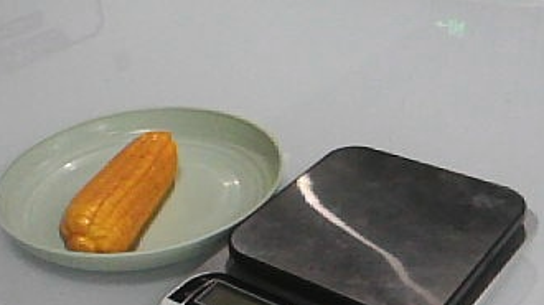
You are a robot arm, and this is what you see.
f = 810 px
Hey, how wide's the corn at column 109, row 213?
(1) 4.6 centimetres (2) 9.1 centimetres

1

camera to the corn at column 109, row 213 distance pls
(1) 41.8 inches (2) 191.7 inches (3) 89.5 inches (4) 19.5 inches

4

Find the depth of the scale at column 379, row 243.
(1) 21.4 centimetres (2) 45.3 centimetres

2

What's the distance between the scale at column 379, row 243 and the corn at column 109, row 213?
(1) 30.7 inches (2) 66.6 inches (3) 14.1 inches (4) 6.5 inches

4

